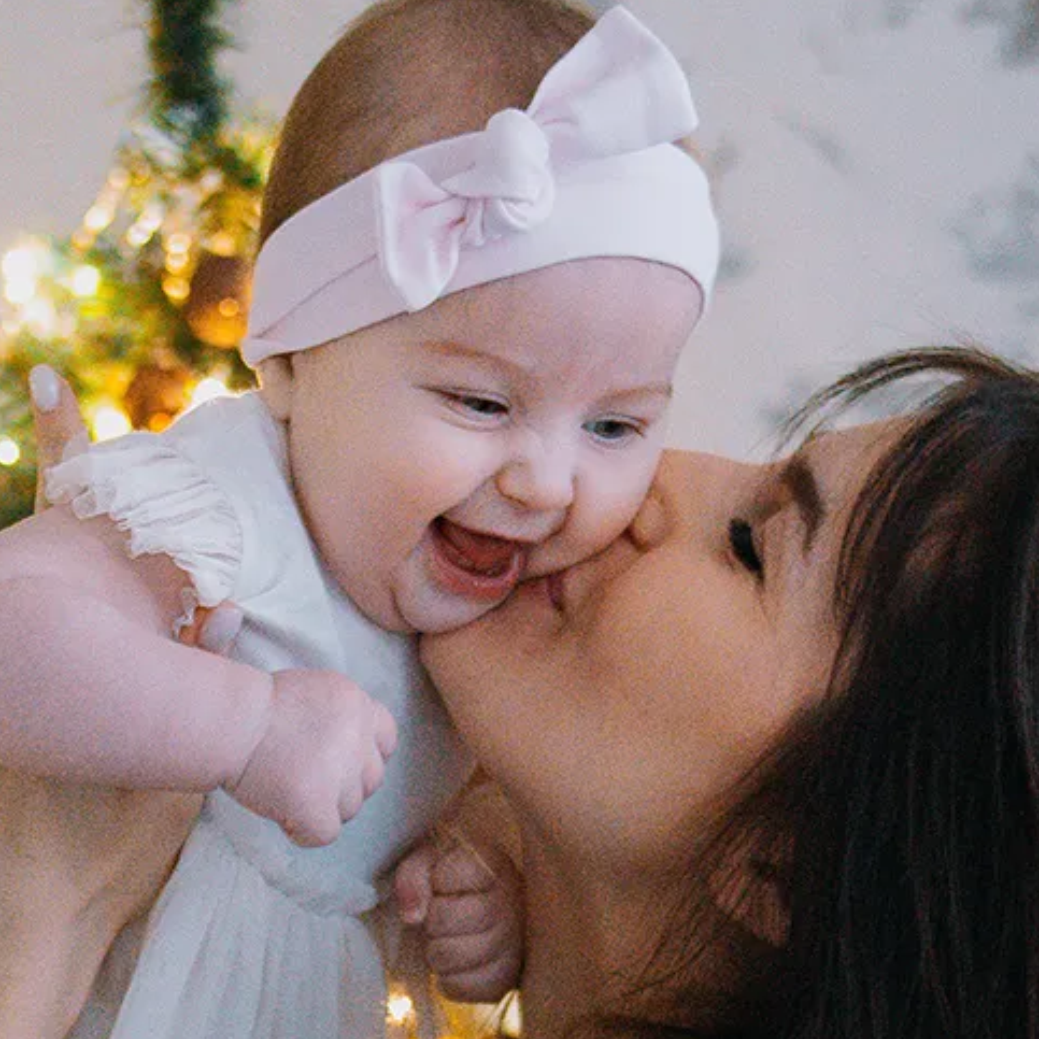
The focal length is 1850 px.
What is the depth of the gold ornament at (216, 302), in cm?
200.4
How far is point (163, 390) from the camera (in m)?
2.045
